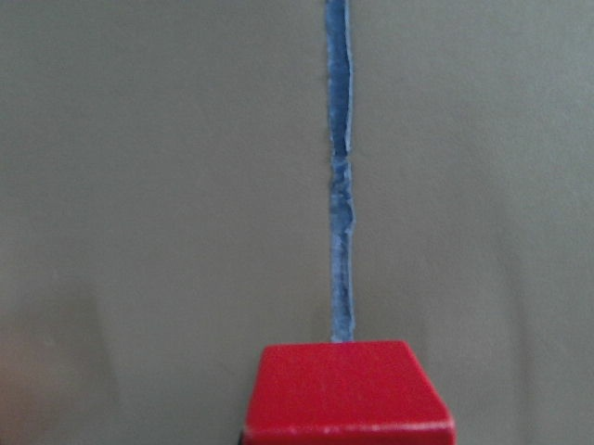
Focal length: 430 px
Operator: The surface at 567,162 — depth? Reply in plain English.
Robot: Maybe 6.1 in.
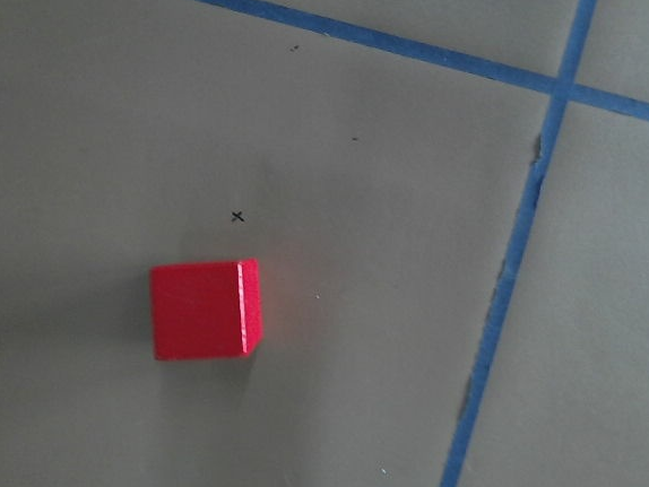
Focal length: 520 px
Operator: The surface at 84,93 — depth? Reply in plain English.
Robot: Maybe 12.6 in.
